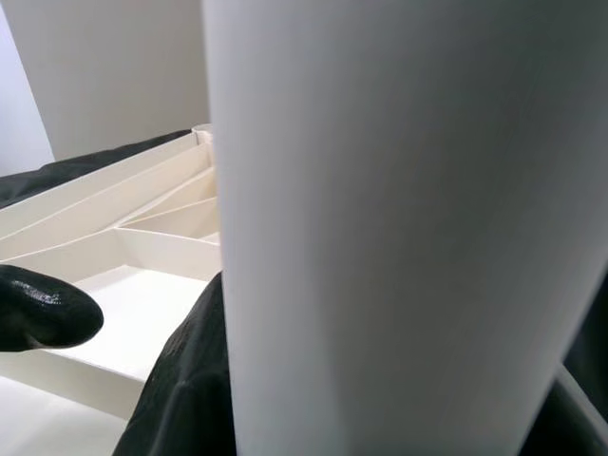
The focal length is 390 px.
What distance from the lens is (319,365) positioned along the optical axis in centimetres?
6.2

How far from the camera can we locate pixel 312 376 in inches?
2.47

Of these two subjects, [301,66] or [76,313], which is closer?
[301,66]

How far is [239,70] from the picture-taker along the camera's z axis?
0.05m

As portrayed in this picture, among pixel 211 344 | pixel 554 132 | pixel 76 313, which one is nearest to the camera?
pixel 554 132

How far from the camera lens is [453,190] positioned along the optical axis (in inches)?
1.95

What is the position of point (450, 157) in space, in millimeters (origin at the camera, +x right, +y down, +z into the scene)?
(19, -8, 48)

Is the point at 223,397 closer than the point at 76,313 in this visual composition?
Yes

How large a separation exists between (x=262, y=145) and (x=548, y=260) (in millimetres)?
44

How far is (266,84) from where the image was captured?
0.05 m

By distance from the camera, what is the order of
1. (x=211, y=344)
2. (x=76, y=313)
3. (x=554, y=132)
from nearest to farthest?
(x=554, y=132), (x=211, y=344), (x=76, y=313)

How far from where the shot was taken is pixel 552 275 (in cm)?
5.7

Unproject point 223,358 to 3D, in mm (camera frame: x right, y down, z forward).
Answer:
(-13, 23, 65)

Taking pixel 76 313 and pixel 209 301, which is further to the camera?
pixel 76 313

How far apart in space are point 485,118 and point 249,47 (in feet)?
0.10

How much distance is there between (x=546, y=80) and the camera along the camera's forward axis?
45 millimetres

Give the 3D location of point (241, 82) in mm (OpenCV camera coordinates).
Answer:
(-9, -20, 53)

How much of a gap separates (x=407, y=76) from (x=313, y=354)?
0.141 ft

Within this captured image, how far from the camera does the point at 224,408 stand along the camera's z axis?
63mm

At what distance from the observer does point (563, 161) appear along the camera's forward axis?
0.05 m

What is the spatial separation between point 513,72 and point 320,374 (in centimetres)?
5.1
